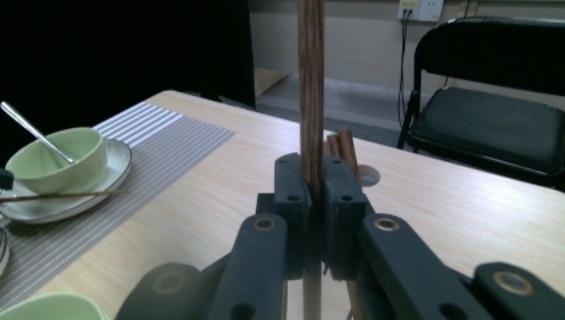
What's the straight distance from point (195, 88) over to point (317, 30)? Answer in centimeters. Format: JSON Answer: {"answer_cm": 192.7}
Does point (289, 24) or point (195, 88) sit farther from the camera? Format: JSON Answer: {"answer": "point (195, 88)"}
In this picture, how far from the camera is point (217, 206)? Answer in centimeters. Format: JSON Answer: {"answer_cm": 40.2}
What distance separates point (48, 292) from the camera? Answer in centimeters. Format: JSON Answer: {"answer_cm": 32.1}
